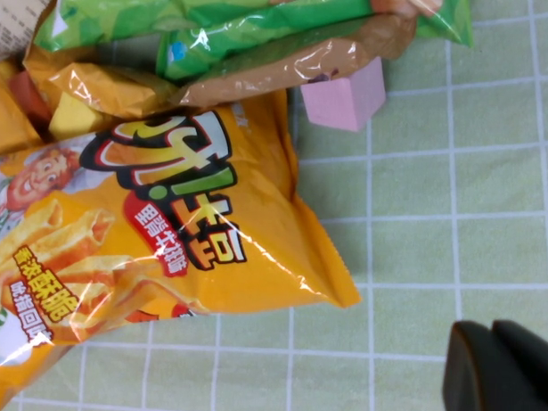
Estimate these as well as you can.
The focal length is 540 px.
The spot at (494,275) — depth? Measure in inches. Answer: 12.0in
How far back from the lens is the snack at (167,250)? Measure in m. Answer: 0.276m
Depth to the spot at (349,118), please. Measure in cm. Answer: 31.9cm
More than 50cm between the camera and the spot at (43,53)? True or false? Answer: false
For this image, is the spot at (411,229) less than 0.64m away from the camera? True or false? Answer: true
